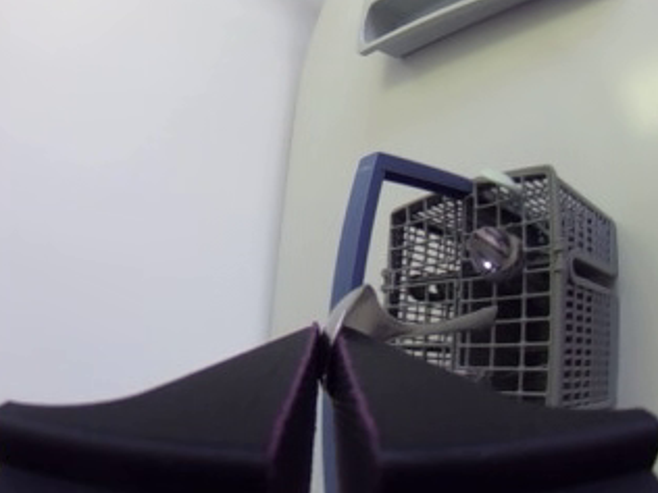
camera range to pixel (x=567, y=317) (cm): 26
pixel (x=454, y=265) distance from viewpoint (cm): 31
which farther pixel (x=348, y=165) or pixel (x=646, y=36): pixel (x=348, y=165)
distance camera to pixel (x=86, y=454) (cm): 4
farther object (pixel (x=604, y=198) | pixel (x=157, y=82)): pixel (x=157, y=82)
Euclidean pixel (x=567, y=317)–pixel (x=454, y=265) (cm): 9
